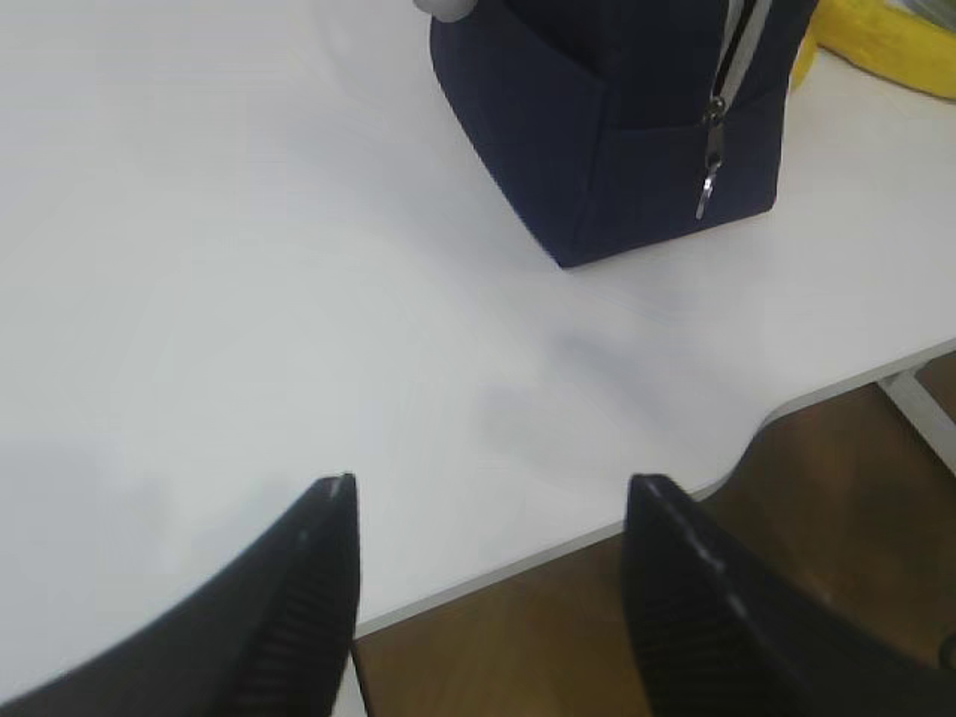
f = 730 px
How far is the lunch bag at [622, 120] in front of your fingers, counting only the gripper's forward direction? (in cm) 25.5 cm
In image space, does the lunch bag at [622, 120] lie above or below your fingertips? above
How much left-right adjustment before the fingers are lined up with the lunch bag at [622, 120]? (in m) right 0.063 m
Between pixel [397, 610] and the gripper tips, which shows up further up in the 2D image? the gripper tips
